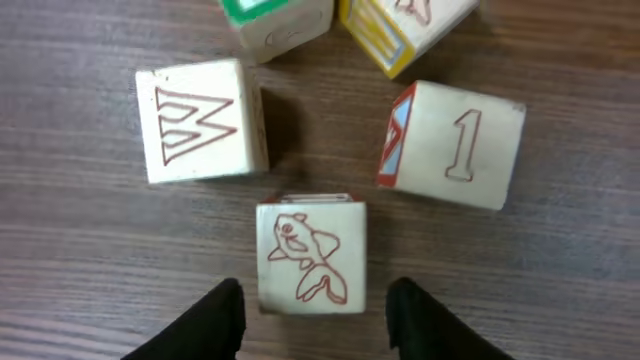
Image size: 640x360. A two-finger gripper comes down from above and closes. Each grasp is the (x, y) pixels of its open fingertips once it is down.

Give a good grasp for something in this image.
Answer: [[134, 128], [311, 130]]

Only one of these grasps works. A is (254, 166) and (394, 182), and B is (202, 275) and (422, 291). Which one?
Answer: B

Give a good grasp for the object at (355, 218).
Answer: [[237, 241], [389, 240]]

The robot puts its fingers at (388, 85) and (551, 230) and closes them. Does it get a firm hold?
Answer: No

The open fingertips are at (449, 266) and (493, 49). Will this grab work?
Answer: Yes

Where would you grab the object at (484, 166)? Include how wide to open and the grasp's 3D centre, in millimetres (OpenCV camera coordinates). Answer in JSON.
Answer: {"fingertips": [[420, 226], [447, 75]], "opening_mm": 51, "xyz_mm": [38, -10, 109]}

